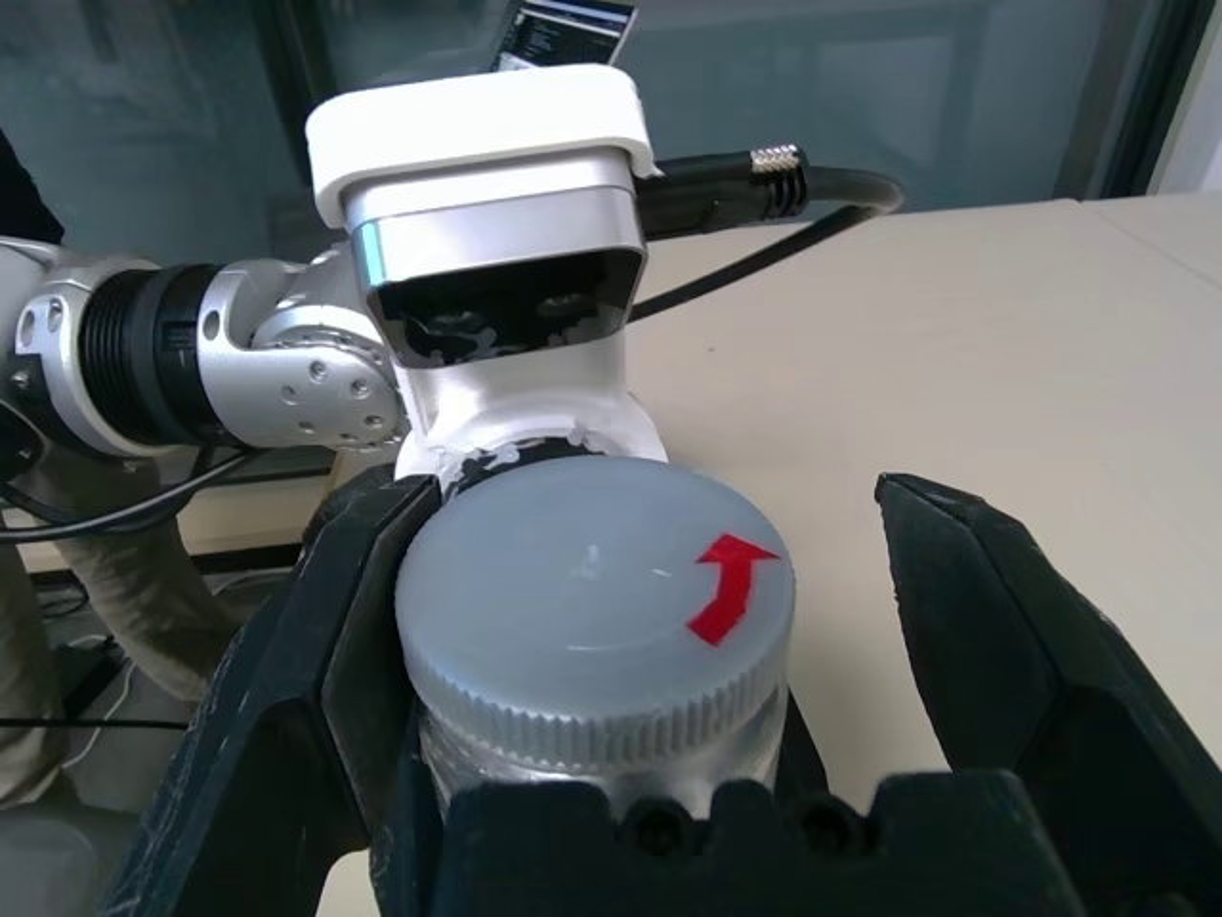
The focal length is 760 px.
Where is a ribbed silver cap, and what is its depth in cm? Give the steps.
Location: (596, 602)
Opposite edges: (402, 637), (794, 588)
Size in pixels = √((794 - 402)² + (637 - 588)²) = 395 px
Real size ≈ 4.6 cm
Depth = focal length · real size / size in pixels = 760 · 4.6 / 395 = 8.9 cm
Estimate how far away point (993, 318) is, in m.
0.514
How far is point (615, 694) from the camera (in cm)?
7.7
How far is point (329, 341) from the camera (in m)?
0.193
